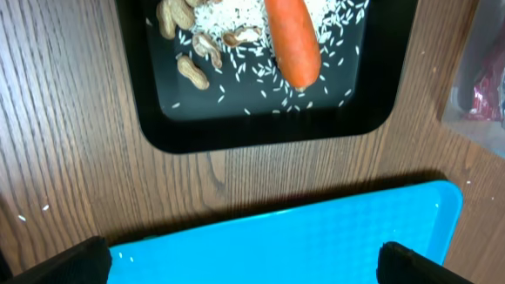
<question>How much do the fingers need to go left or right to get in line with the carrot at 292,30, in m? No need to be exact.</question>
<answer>0.03 metres to the right</answer>
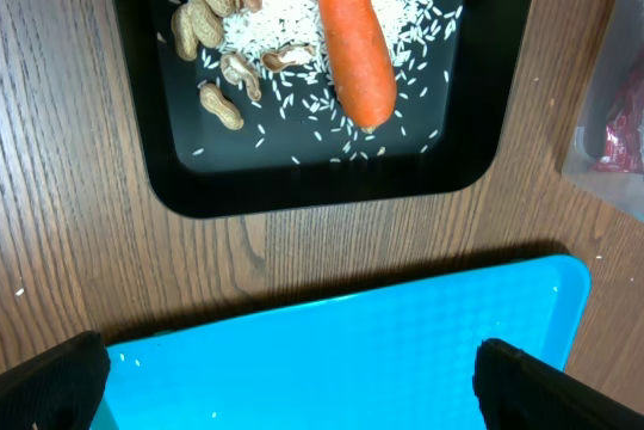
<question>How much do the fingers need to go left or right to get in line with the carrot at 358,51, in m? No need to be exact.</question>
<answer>0.03 metres to the right</answer>
